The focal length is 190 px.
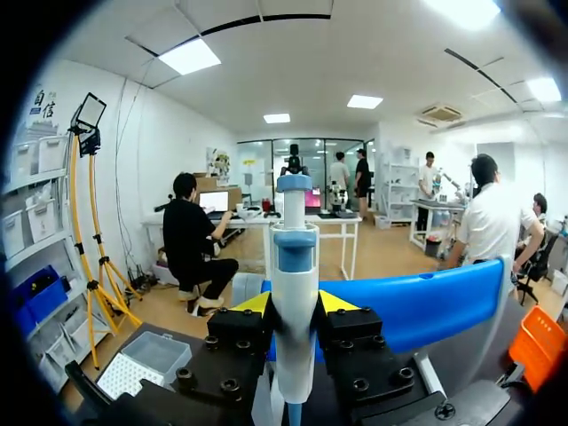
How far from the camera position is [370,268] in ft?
7.13

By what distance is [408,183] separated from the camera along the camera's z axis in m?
3.90

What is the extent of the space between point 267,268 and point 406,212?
3.68 meters

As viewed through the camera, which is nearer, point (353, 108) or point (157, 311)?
point (157, 311)

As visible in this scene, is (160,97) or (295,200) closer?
(295,200)

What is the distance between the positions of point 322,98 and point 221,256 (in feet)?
10.59

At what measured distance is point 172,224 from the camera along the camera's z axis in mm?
1167

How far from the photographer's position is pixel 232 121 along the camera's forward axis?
3968mm

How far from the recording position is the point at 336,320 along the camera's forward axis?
7.3 cm

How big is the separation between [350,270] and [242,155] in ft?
15.45

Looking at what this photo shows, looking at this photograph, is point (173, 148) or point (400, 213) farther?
point (400, 213)

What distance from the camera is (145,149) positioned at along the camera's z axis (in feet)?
6.00

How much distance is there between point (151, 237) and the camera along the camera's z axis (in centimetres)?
185.1

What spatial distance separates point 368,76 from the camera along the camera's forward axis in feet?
6.32

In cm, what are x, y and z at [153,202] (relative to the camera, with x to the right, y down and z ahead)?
(-198.1, -27.5, 212.0)

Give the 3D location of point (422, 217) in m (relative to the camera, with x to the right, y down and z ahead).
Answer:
(2.382, -0.079, 2.885)

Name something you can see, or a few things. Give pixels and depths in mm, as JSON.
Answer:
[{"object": "pipette", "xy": [294, 252], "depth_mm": 88}]

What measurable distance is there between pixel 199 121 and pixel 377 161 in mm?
4243
